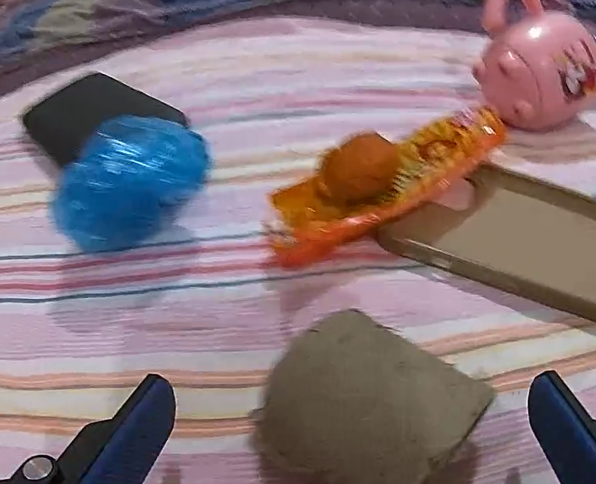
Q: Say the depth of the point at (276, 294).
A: 16.8 cm
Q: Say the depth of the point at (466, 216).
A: 18.9 cm
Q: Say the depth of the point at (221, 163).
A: 23.7 cm
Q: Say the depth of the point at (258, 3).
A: 69.8 cm
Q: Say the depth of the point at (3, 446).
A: 12.3 cm
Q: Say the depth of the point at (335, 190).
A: 18.9 cm
